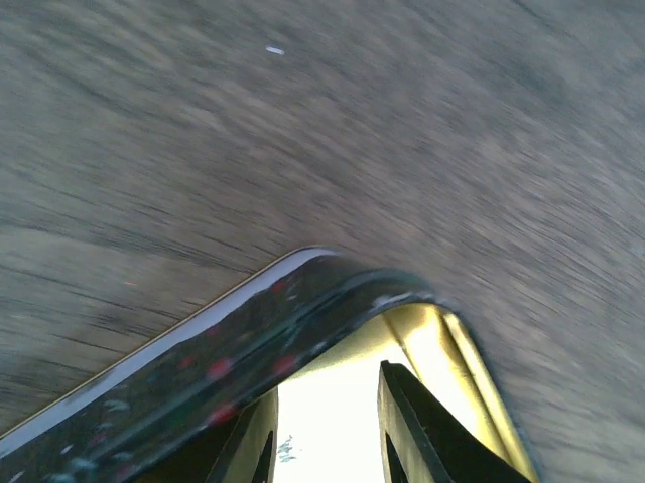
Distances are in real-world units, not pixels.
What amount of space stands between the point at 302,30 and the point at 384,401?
95 mm

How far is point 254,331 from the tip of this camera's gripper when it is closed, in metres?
0.02

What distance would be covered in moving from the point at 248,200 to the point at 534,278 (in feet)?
0.32

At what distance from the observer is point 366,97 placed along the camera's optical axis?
0.358 feet

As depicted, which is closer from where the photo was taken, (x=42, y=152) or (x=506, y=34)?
(x=42, y=152)

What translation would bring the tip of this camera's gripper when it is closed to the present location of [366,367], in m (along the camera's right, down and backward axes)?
(0.011, 0.002, -0.023)

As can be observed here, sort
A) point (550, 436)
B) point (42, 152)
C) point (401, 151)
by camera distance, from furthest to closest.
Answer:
1. point (550, 436)
2. point (401, 151)
3. point (42, 152)

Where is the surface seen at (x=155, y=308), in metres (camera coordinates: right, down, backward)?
(-0.044, 0.016, -0.100)

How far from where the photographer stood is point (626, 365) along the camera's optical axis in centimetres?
14.7

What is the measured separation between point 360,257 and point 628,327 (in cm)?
11.0

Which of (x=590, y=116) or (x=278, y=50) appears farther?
(x=590, y=116)

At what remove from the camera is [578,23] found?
12.5 cm

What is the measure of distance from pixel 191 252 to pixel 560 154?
4.69 inches

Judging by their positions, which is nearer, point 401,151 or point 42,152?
point 42,152

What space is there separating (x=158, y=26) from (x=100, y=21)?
13 millimetres

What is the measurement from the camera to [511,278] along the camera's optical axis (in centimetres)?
12.9

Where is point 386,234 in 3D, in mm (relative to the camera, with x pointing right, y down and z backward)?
(17, -3, -115)

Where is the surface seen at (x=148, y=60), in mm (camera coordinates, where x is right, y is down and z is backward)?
(-43, -44, -94)

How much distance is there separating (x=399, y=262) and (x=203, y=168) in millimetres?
61

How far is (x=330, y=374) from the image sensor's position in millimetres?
115

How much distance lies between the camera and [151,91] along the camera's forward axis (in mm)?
95

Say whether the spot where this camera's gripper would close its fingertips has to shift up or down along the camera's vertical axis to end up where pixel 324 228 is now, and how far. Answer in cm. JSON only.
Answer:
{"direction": "up", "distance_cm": 3.9}

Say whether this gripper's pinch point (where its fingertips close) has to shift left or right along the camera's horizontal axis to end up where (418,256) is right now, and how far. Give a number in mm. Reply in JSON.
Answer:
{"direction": "right", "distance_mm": 27}

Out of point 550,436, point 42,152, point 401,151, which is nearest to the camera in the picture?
point 42,152

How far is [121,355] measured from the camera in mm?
99

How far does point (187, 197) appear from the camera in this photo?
0.327ft

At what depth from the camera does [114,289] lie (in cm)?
9.7
